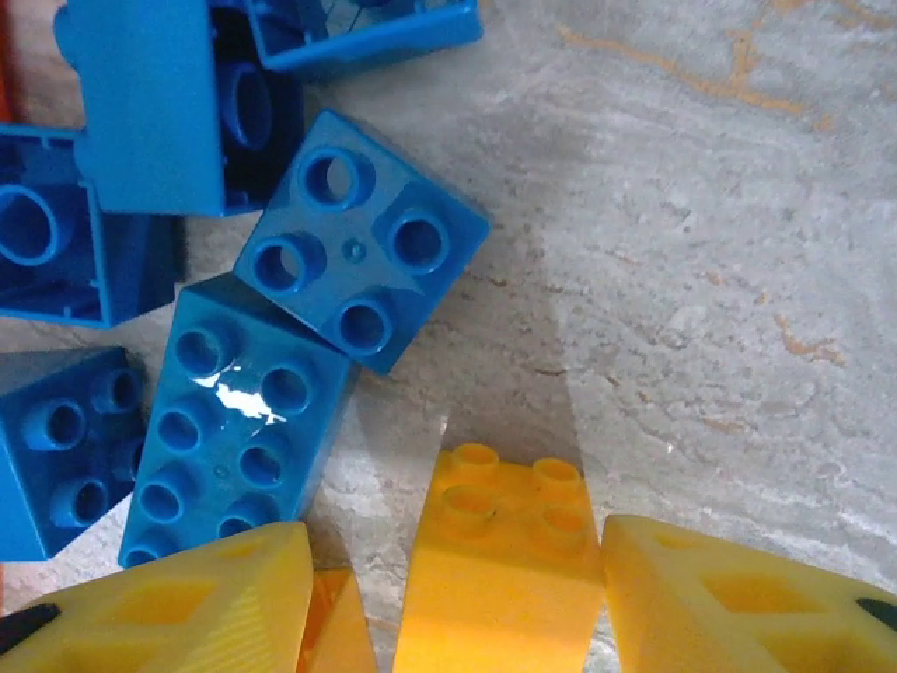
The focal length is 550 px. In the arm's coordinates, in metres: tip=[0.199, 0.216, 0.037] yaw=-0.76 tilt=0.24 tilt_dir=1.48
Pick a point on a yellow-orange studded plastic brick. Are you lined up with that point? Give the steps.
Yellow-orange studded plastic brick: at (498, 554)
Going straight down, the gripper lands at: (456, 544)
Error right in the picture ≈ 0.007 m
Error up in the picture ≈ 0.003 m
Picture right, in the arm's axes = (cos(yaw), sin(yaw)) = (cos(-0.76), sin(-0.76)) = (0.725, -0.689)
Picture up, in the arm's axes = (-sin(yaw), cos(yaw)) = (0.689, 0.725)
Move = error right × picture right + error up × picture up = 0.007 × (0.725, -0.689) + 0.003 × (0.689, 0.725) = (0.007, -0.003) m
Goal = tip + move = (0.199, 0.216) + (0.007, -0.003) = (0.206, 0.213) m
Distance to move = √(0.007² + (-0.003)²) = 0.008 m
Lined up (within 0.02 m)? 0.008 < 0.02, so yes
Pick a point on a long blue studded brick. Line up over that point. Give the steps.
Long blue studded brick: at (231, 433)
Going straight down, the gripper lands at: (456, 544)
Error right in the picture ≈ -0.042 m
Error up in the picture ≈ 0.017 m
Picture right, in the arm's axes = (cos(yaw), sin(yaw)) = (cos(-0.76), sin(-0.76)) = (0.725, -0.689)
Picture up, in the arm's axes = (-sin(yaw), cos(yaw)) = (0.689, 0.725)
Move = error right × picture right + error up × picture up = -0.042 × (0.725, -0.689) + 0.017 × (0.689, 0.725) = (-0.019, 0.041) m
Goal = tip + move = (0.199, 0.216) + (-0.019, 0.041) = (0.180, 0.257) m
Distance to move = √((-0.019)² + 0.041²) = 0.045 m
Lined up to begin with (within 0.02 m)? 0.045 ≥ 0.02, so no
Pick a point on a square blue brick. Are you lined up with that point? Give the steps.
Square blue brick: at (358, 267)
Going straight down, the gripper lands at: (456, 544)
Error right in the picture ≈ -0.016 m
Error up in the picture ≈ 0.047 m
Picture right, in the arm's axes = (cos(yaw), sin(yaw)) = (cos(-0.76), sin(-0.76)) = (0.725, -0.689)
Picture up, in the arm's axes = (-sin(yaw), cos(yaw)) = (0.689, 0.725)
Move = error right × picture right + error up × picture up = -0.016 × (0.725, -0.689) + 0.047 × (0.689, 0.725) = (0.021, 0.045) m
Goal = tip + move = (0.199, 0.216) + (0.021, 0.045) = (0.220, 0.261) m
Distance to move = √(0.021² + 0.045²) = 0.050 m
Lined up (within 0.02 m)? 0.050 ≥ 0.02, so no
